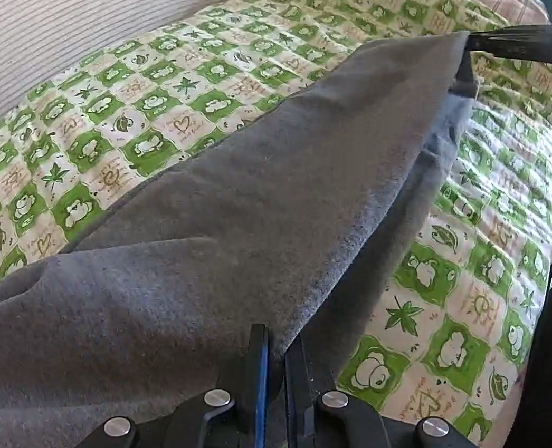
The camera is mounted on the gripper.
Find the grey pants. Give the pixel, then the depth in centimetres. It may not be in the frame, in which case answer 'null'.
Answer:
(153, 285), 15.7 centimetres
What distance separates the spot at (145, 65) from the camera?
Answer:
roughly 32.6 centimetres
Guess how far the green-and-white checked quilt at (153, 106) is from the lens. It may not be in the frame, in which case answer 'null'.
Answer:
roughly 28.6 centimetres
